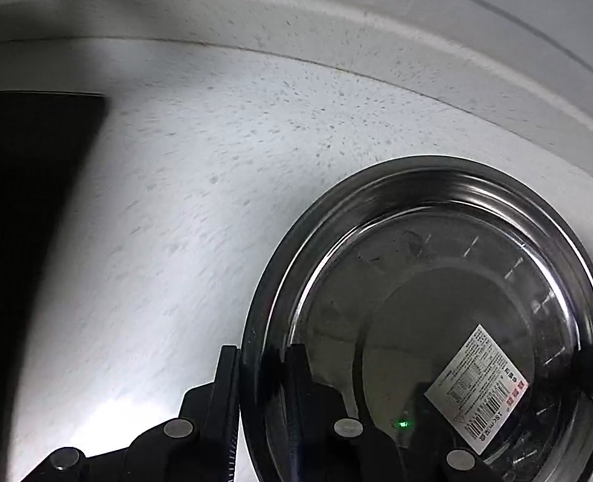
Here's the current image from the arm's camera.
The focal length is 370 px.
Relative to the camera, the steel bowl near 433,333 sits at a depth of 15.9 cm.
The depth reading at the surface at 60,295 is 16.3 cm.
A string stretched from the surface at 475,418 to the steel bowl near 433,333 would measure 5.0 cm.
